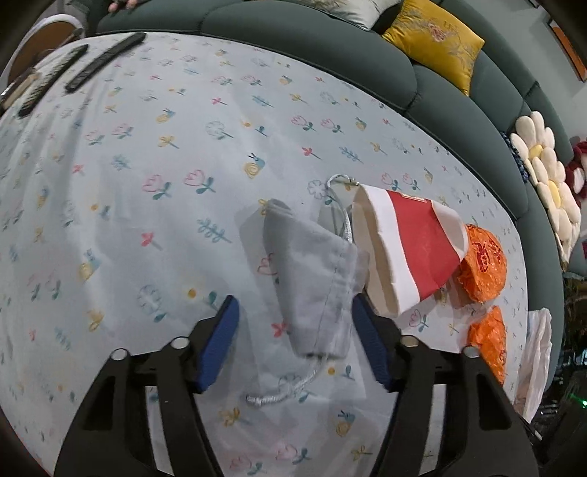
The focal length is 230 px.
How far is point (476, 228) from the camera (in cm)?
19.5
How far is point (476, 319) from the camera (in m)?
0.178
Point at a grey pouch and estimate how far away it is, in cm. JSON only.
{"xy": [312, 278], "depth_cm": 12.7}
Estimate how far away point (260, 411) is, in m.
0.105
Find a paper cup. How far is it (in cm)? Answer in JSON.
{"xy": [407, 250], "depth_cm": 13.3}
